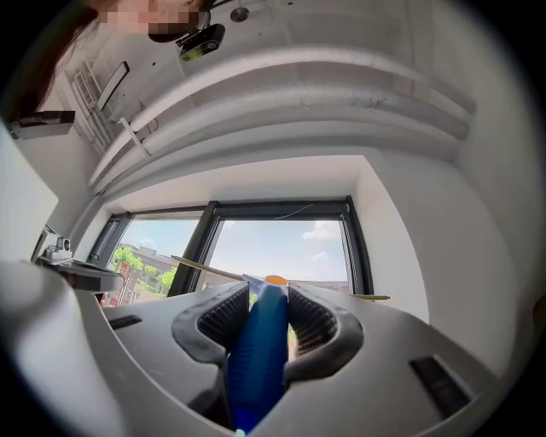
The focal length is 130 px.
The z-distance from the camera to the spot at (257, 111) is 22.1 inches.
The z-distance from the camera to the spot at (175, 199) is 36.1 inches.
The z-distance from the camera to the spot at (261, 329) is 2.7 inches.
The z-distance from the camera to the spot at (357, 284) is 17.2 inches.
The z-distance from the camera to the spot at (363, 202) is 20.5 inches.
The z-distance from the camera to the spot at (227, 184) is 29.0 inches.
